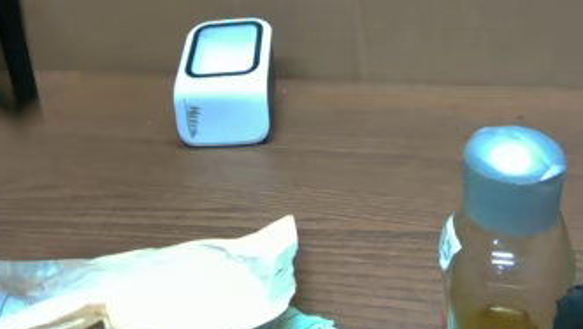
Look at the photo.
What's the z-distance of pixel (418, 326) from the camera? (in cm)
33.7 centimeters.

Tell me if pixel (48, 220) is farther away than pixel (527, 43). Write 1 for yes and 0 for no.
0

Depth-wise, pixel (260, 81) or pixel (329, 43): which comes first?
Pixel (260, 81).

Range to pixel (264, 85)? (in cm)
51.7 centimeters.

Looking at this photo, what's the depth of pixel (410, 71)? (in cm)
62.0 centimeters.

